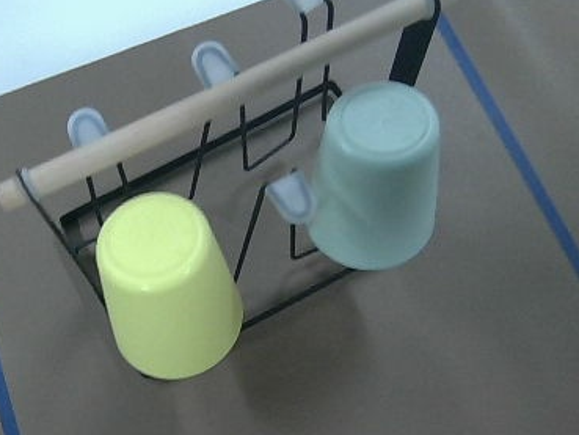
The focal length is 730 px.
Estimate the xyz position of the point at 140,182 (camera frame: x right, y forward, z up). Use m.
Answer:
(-0.111, 0.536, 0.026)

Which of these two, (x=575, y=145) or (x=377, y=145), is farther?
(x=575, y=145)

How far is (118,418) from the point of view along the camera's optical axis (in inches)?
18.56

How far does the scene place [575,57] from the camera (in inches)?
23.37

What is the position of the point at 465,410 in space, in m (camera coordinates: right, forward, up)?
(0.115, 0.487, -0.127)

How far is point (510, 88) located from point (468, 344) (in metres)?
0.203

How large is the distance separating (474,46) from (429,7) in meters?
0.219

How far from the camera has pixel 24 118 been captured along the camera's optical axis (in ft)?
1.823

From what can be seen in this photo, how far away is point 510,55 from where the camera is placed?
1.942 ft

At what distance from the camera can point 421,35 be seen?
426 mm

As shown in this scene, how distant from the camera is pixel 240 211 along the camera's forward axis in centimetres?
53.3

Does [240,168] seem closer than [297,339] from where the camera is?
No

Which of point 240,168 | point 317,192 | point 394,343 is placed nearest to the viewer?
point 317,192

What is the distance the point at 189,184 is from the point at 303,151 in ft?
0.293

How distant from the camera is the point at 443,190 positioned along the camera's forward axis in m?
0.546

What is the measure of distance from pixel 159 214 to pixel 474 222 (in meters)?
0.266

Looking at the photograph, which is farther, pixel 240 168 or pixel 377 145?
pixel 240 168

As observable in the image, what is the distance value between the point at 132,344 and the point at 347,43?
0.627 ft

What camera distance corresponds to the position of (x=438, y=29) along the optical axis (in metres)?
0.600

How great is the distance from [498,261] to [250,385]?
0.194m

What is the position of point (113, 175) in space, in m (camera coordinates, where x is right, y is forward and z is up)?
(-0.132, 0.541, 0.032)

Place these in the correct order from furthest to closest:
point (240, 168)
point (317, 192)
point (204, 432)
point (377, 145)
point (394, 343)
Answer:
point (240, 168), point (394, 343), point (204, 432), point (317, 192), point (377, 145)

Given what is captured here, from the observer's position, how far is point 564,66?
59.0 centimetres
